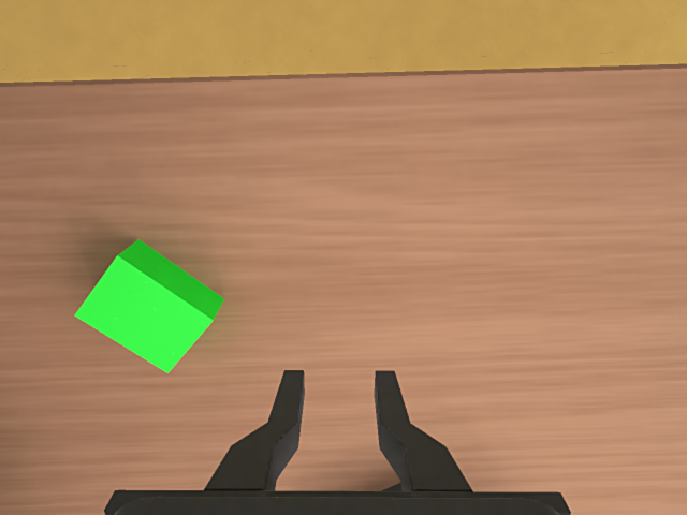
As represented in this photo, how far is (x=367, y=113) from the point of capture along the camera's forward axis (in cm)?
21.1

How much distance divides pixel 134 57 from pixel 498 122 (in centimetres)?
100.7

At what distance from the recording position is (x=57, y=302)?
0.250 meters

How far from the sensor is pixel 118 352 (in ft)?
0.865

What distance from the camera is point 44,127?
0.212 metres

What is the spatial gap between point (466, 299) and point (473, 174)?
0.246ft

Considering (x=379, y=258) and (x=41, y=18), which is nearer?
(x=379, y=258)

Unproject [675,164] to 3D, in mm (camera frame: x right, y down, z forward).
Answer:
(175, -49, 222)

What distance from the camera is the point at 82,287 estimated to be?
246 millimetres

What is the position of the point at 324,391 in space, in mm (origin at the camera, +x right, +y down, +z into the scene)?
(-12, 87, 277)

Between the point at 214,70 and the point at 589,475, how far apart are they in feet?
3.309

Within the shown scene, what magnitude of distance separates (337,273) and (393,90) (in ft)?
0.335

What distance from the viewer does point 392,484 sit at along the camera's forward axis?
12.18 inches

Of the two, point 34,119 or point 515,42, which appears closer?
point 34,119

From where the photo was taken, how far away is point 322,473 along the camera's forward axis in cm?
30.5

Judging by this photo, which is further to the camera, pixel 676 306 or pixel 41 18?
pixel 41 18

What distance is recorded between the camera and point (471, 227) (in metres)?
0.235
